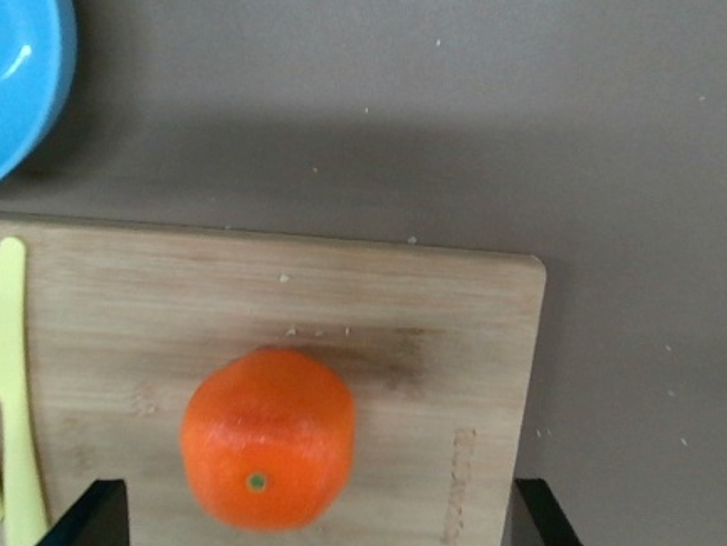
Question: What's the left-right separation from the fingertips to the orange @ column 266, row 434? (Unit: cm)
Answer: 2.7 centimeters to the left

Question: If we only count the gripper's forward direction, how far is the orange @ column 266, row 434 from the fingertips? (Unit: cm)
Answer: Approximately 8.3 centimeters

